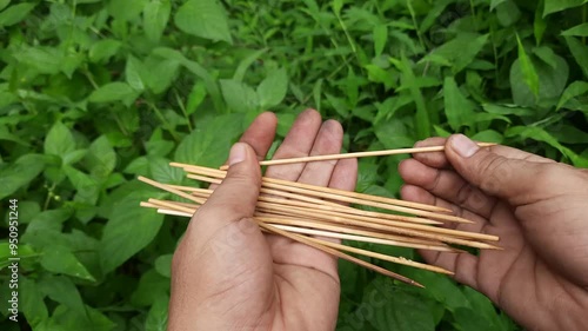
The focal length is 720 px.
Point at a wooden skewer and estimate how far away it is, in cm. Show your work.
Position in the image: (320, 233)
Opposite edges: (141, 205), (456, 250)
Size in the image = sqrt((456 - 141)**2 + (250 - 205)**2) = 318 px
Real size ~ 19.8 cm
Distance from the camera = focal length * real size / size in the image = 720 * 19.8 / 318 = 44.8 cm
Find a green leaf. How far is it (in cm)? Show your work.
Position in the image: (418, 99)
Opposite edges: (402, 54), (427, 137)
Size in the image = sqrt((427 - 402)**2 + (137 - 54)**2) = 87 px
Real size ~ 6.8 cm
Distance from the camera = focal length * real size / size in the image = 720 * 6.8 / 87 = 56.3 cm
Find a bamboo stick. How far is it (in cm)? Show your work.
Position in the image: (348, 200)
Opposite edges: (188, 174), (470, 222)
Size in the image = sqrt((470 - 188)**2 + (222 - 174)**2) = 286 px
Real size ~ 18.5 cm
Distance from the camera = focal length * real size / size in the image = 720 * 18.5 / 286 = 46.6 cm
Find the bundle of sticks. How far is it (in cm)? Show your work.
Position in the image: (336, 214)
Opposite edges: (139, 179), (495, 246)
Size in the image = sqrt((495 - 139)**2 + (246 - 179)**2) = 362 px
Real size ~ 23.0 cm
Distance from the camera = focal length * real size / size in the image = 720 * 23.0 / 362 = 45.7 cm
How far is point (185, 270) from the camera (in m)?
0.41
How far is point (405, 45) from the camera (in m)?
0.67
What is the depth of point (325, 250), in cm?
45.1
